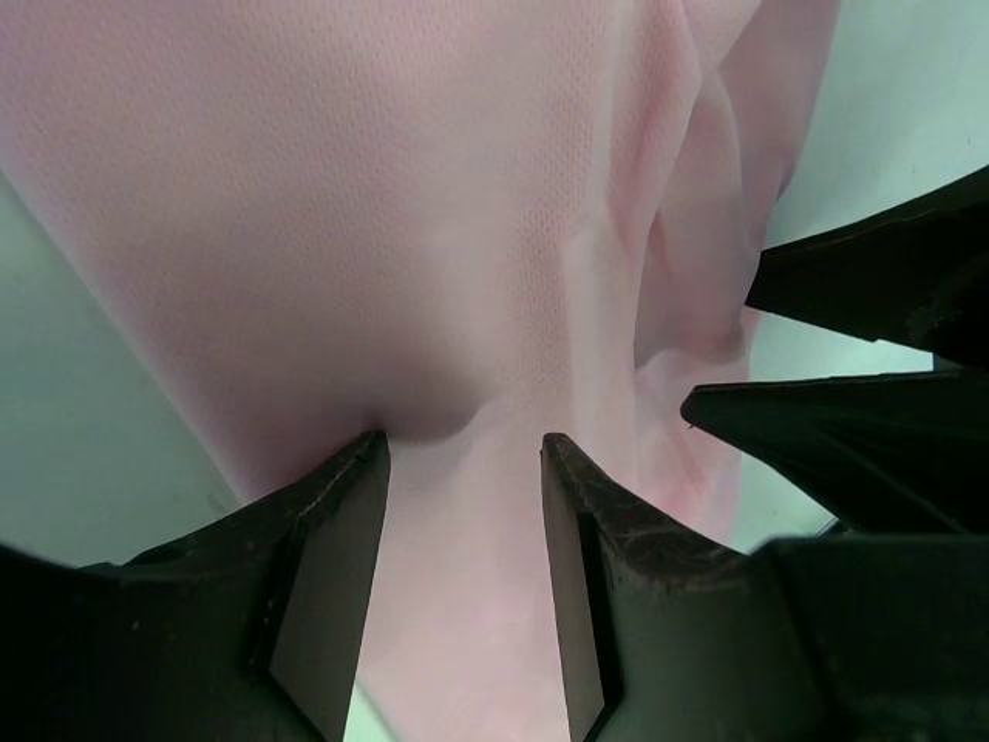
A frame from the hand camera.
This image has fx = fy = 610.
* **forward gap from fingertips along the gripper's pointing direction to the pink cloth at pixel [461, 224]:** 2.7 cm
